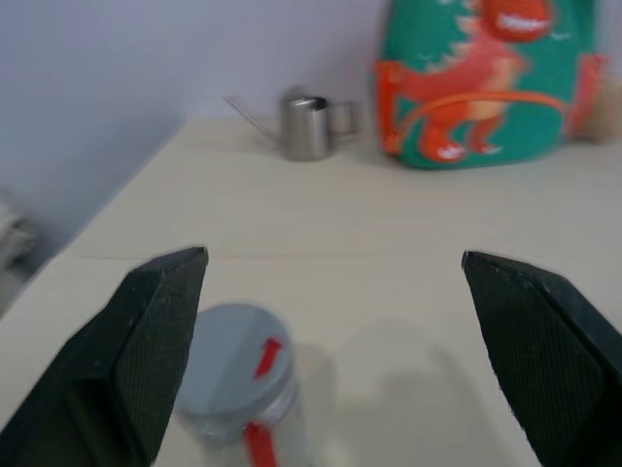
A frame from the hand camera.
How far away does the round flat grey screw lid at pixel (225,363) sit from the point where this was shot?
135 mm

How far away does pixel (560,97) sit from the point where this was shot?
428 mm

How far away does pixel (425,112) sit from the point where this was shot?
435 mm

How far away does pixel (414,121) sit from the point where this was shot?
440 mm

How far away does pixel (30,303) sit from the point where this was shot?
321 mm

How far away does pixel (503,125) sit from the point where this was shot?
433 mm

